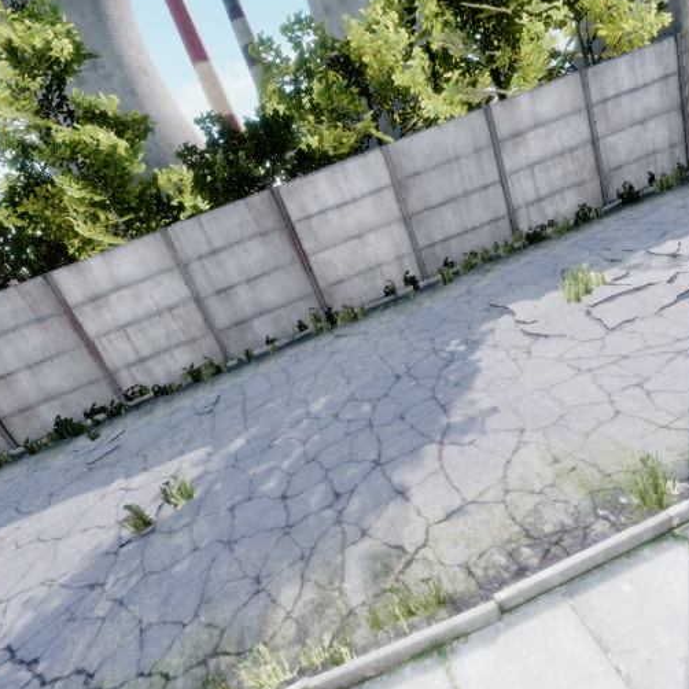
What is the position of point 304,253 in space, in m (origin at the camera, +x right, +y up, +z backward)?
(-1.00, 2.39, -11.49)

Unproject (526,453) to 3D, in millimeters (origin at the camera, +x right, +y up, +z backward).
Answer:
(1998, -1185, -4677)

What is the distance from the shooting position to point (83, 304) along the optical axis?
11.4 metres

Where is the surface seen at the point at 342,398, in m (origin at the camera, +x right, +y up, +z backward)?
(0.00, -0.92, -7.61)

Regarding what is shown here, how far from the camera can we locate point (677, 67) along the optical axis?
439 inches

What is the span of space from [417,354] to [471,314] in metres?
1.63

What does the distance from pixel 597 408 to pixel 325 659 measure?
3747mm

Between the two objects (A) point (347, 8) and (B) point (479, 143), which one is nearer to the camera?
(B) point (479, 143)

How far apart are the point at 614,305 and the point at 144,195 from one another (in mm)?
11444

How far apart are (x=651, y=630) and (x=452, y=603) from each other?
4.54ft

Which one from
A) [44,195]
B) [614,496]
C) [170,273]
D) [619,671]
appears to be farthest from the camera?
[44,195]

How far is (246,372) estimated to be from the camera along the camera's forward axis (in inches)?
429

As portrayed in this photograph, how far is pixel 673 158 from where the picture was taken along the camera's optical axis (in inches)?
471

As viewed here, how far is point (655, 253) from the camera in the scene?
7.90 metres

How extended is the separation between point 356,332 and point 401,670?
7678mm

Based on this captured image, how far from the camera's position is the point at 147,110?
70.0 metres

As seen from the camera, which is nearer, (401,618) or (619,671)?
(619,671)

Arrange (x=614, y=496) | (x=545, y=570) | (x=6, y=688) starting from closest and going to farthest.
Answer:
(x=545, y=570), (x=614, y=496), (x=6, y=688)

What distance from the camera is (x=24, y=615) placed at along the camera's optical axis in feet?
18.8

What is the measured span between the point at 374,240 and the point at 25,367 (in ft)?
30.6

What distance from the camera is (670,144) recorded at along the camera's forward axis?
1181cm

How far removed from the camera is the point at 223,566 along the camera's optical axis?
16.6 ft

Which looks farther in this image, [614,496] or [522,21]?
[522,21]
